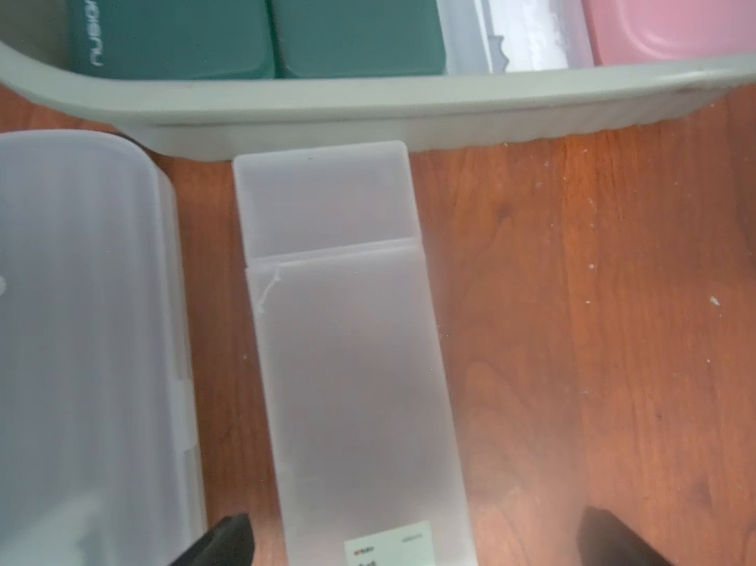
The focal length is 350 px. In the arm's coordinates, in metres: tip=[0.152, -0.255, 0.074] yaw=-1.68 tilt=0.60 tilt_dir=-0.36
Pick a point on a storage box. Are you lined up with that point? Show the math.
Storage box: pixel (190, 119)
Where the gripper would land, going straight down: (397, 466)
Gap right in the image ~ -0.067 m
Gap up in the image ~ 0.107 m
Image right, in the arm's axes = (cos(yaw), sin(yaw)) = (cos(-1.68), sin(-1.68)) = (-0.109, -0.994)
Image up, in the arm's axes = (-sin(yaw), cos(yaw)) = (0.994, -0.109)
Move = gap right * image right + gap up * image up = -0.067 * (-0.109, -0.994) + 0.107 * (0.994, -0.109) = (0.114, 0.055) m
New position = tip + move = (0.152, -0.255) + (0.114, 0.055) = (0.266, -0.200) m
Length of the move = sqrt(0.114**2 + 0.055**2) = 0.127 m
Lined up (within 0.02 m)? 0.127 >= 0.02, so no
